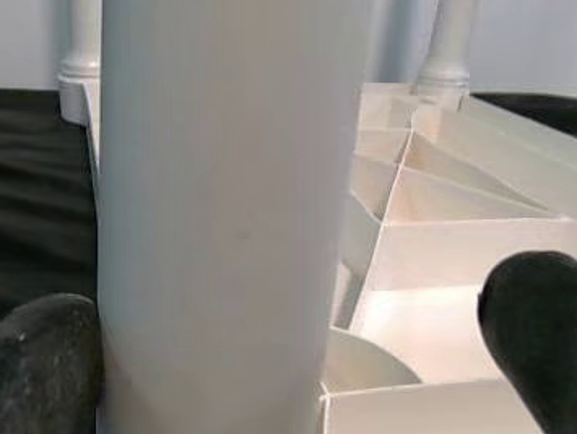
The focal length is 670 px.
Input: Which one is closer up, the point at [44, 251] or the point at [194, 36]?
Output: the point at [194, 36]
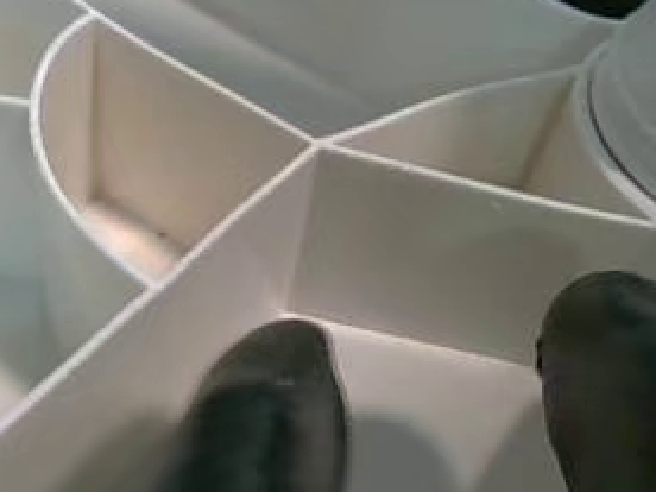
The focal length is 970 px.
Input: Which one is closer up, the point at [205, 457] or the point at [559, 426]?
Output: the point at [205, 457]
